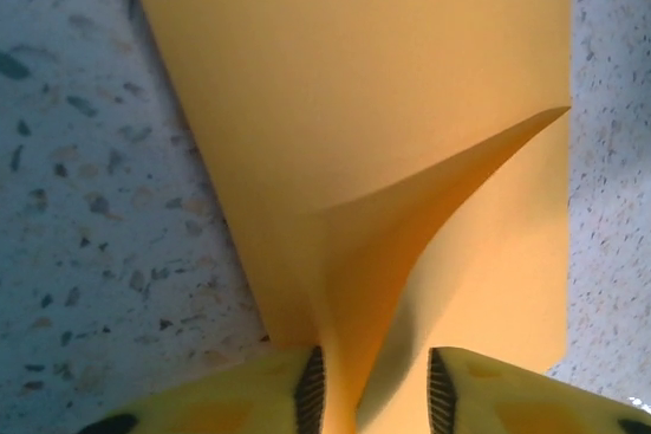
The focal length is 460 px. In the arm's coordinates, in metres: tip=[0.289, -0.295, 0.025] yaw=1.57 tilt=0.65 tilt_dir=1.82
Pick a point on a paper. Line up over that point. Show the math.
Paper: at (382, 94)
Where the gripper would land: (345, 341)
Offset right in the picture ≈ 0.009 m
Offset up in the picture ≈ 0.053 m
Picture right, in the arm's axes = (cos(yaw), sin(yaw)) = (cos(1.57), sin(1.57)) = (0.001, 1.000)
Picture up, in the arm's axes = (-sin(yaw), cos(yaw)) = (-1.000, 0.001)
Move = offset right × picture right + offset up × picture up = 0.009 × (0.001, 1.000) + 0.053 × (-1.000, 0.001) = (-0.053, 0.009) m
Target = tip + move = (0.289, -0.295) + (-0.053, 0.009) = (0.236, -0.286) m
Distance to move = √((-0.053)² + 0.009²) = 0.054 m
Lined up to begin with (within 0.02 m)? 0.054 ≥ 0.02, so no
